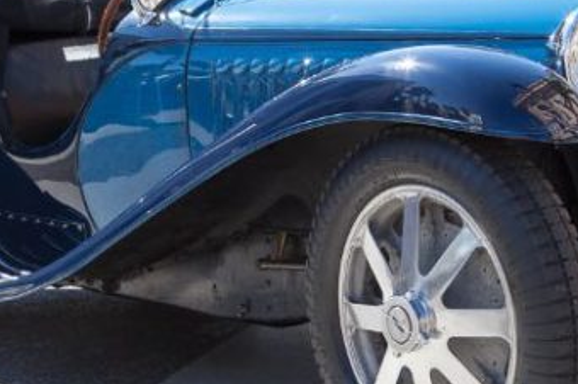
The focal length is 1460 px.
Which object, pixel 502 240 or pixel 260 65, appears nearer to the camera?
pixel 502 240

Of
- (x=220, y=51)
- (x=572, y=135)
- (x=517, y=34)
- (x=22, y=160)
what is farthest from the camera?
(x=22, y=160)

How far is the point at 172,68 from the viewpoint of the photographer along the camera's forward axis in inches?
177

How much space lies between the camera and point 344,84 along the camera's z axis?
3.46m

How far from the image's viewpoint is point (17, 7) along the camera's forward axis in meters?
5.43

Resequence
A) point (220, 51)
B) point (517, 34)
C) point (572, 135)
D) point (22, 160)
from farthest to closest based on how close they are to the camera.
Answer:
point (22, 160) → point (220, 51) → point (517, 34) → point (572, 135)

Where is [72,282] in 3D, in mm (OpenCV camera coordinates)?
(-658, 276, 4502)

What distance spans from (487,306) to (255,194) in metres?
0.89

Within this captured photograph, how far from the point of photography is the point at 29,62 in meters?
5.35

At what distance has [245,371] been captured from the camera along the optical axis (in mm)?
4877

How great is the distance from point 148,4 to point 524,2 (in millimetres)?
1383

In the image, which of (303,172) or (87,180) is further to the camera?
(87,180)

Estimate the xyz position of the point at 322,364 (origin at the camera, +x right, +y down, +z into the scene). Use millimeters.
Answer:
(82, 425, 3598)

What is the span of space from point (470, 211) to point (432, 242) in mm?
253

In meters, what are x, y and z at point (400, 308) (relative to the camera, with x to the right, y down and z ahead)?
(0.26, 0.27, 3.41)

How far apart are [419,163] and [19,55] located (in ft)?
7.98

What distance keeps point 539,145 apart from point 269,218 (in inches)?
39.7

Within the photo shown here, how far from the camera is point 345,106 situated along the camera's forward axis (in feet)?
11.3

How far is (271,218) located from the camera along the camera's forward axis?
4.26 meters

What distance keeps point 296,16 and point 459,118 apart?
1.10 m

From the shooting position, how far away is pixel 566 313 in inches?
121

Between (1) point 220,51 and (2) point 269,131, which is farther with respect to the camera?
(1) point 220,51

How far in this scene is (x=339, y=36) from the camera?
13.2 ft
